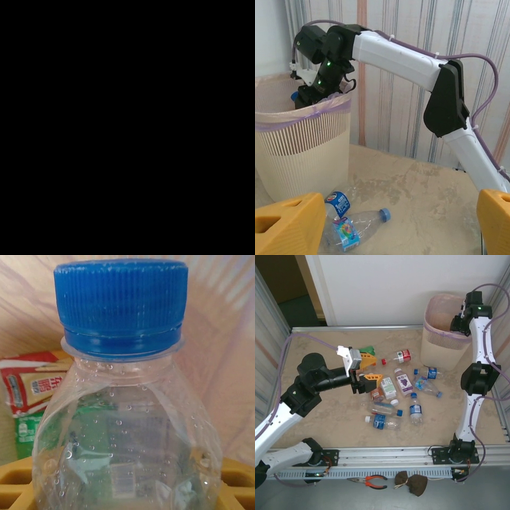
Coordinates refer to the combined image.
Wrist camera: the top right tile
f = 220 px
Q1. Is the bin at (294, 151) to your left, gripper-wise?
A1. yes

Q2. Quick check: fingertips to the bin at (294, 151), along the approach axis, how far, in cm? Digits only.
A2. 30.1

